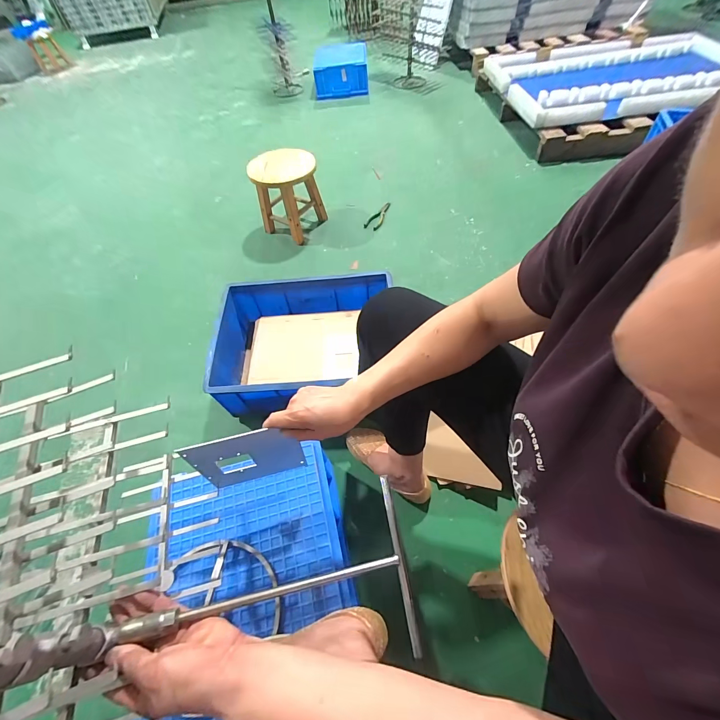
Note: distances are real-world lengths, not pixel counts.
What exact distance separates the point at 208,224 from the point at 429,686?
1.86 meters

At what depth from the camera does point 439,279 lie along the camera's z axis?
1261 millimetres

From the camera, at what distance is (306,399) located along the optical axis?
1.457 ft

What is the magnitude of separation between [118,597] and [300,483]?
14.01 inches

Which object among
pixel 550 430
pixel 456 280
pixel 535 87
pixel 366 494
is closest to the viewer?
pixel 550 430

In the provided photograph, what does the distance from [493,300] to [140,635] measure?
1.679 feet

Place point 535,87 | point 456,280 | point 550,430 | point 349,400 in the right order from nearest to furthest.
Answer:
point 550,430 < point 349,400 < point 456,280 < point 535,87

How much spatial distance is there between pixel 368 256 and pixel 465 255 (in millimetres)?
407

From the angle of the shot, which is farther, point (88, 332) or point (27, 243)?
point (27, 243)

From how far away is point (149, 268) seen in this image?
150.3 centimetres

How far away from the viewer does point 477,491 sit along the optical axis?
0.79 m

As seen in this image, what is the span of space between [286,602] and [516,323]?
583 mm

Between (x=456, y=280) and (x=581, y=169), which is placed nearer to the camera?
(x=456, y=280)

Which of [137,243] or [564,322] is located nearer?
[564,322]

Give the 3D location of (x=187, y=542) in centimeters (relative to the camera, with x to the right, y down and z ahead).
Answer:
(-32.5, 34.4, 62.6)

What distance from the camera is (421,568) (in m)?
0.72

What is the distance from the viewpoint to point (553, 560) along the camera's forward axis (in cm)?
23.0

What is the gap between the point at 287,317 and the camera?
3.313 feet

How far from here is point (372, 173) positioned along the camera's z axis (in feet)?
5.91

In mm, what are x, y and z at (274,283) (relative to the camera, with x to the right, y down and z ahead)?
(-255, -227, 989)

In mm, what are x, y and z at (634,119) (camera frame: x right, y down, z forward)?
(1317, -1153, 1595)

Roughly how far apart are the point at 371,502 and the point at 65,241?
1.77m

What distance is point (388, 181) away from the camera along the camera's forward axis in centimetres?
170.6
